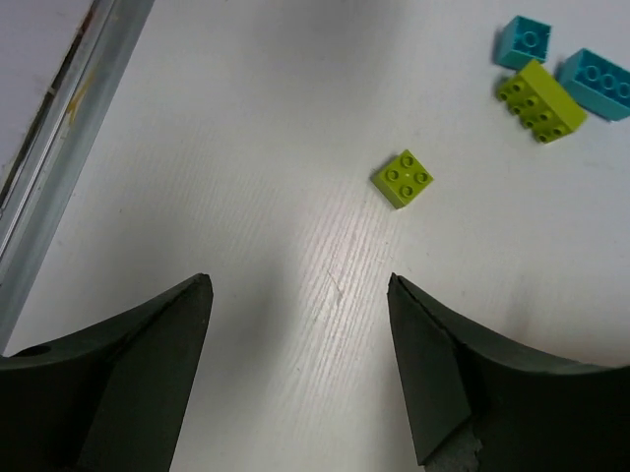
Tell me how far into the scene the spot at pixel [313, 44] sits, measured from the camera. 304 mm
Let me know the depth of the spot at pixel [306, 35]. 304 mm
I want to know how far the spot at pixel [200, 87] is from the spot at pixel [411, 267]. 214 mm
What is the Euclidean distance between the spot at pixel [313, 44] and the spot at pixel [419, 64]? 89 mm
